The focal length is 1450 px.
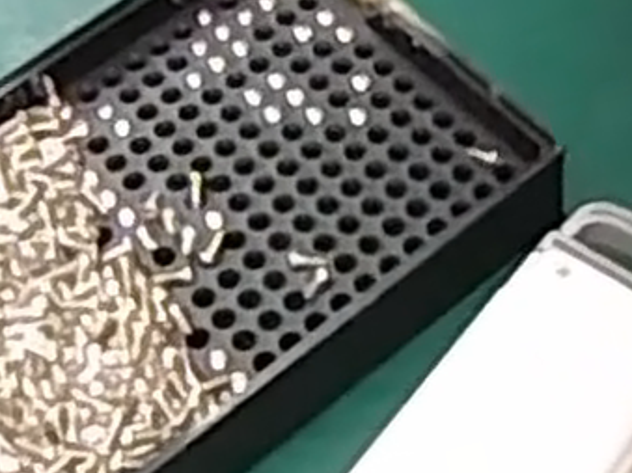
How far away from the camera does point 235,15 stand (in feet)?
1.002

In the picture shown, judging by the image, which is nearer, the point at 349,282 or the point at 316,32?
the point at 349,282

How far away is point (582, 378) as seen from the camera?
0.238 m

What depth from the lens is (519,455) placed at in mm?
232

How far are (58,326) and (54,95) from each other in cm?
5.7

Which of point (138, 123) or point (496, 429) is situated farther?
point (138, 123)

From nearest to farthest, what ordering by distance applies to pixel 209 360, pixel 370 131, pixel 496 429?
pixel 496 429 < pixel 209 360 < pixel 370 131

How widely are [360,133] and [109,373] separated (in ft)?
0.233

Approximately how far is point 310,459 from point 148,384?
3.7cm

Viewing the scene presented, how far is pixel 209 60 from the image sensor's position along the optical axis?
300 millimetres

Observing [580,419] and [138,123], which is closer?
[580,419]

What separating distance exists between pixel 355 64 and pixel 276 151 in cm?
2.7

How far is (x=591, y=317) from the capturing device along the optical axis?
243 millimetres

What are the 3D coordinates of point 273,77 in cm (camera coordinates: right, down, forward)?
(-0.9, -3.2, 29.6)

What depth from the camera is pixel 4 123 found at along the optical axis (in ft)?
0.955

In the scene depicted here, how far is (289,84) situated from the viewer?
0.295 metres

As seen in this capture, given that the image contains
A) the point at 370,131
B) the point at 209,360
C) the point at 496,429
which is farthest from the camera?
the point at 370,131

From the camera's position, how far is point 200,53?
0.989 feet

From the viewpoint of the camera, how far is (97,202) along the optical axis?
0.281 m

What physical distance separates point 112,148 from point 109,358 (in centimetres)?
5.0

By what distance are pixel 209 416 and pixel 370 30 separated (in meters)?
0.092

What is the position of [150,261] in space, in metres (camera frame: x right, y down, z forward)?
(-0.031, 0.005, 0.273)

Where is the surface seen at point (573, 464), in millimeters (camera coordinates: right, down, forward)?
(42, 37, 231)
